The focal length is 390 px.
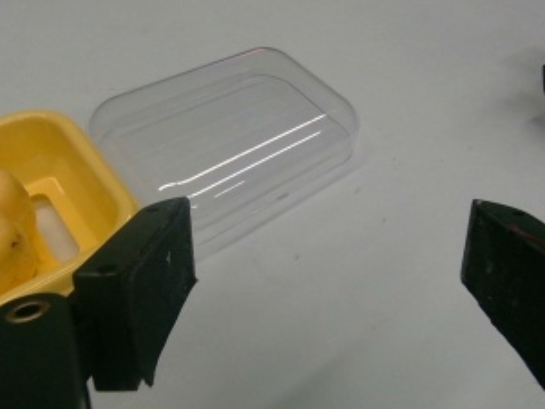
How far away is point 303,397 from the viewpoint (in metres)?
0.204

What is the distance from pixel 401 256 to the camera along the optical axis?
0.259 meters

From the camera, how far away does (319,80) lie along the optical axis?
1.154 feet

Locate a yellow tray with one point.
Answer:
(78,161)

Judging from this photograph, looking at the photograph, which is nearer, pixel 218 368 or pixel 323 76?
pixel 218 368

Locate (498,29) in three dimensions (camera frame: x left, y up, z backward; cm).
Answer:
(-25.1, 19.4, -41.9)

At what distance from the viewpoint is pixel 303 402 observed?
0.202m

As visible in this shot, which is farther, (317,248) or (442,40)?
(442,40)

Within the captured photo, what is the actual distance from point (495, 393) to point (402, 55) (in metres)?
0.305

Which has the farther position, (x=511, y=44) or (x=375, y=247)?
(x=511, y=44)

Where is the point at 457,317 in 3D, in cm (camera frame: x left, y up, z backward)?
(-11.4, -7.0, -23.7)

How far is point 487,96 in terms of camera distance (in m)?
0.358

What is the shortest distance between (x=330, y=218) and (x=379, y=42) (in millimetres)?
220

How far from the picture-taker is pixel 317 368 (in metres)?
0.214

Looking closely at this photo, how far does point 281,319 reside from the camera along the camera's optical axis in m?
0.229

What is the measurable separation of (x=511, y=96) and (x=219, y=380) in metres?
0.355

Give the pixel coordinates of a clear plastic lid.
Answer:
(234, 138)

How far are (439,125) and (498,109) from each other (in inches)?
2.75

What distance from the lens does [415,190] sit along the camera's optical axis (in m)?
0.290
